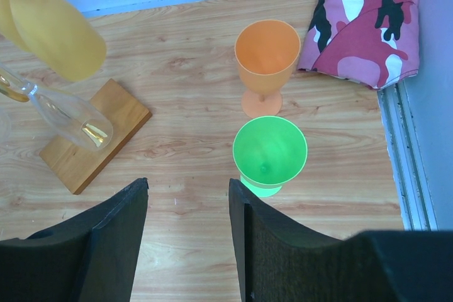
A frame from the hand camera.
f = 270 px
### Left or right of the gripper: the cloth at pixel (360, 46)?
right

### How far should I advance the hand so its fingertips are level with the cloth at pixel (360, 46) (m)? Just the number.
0.330

